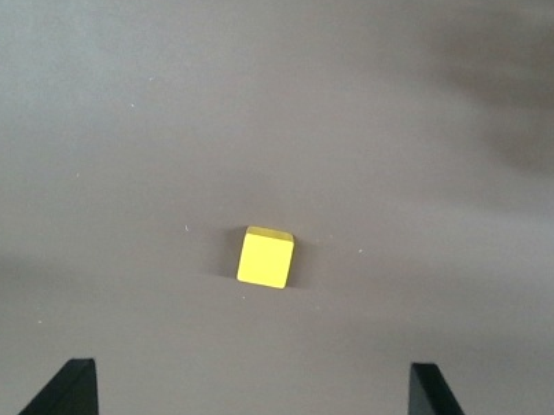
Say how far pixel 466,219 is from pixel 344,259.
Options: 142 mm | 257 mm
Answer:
142 mm
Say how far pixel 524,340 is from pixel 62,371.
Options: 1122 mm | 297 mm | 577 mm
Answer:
577 mm
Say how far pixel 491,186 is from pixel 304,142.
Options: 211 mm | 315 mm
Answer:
211 mm
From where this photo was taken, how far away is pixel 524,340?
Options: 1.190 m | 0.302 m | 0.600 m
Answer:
0.600 m
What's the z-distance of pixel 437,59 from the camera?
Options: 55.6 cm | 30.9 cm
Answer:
55.6 cm
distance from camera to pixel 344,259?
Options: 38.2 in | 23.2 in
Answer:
23.2 in
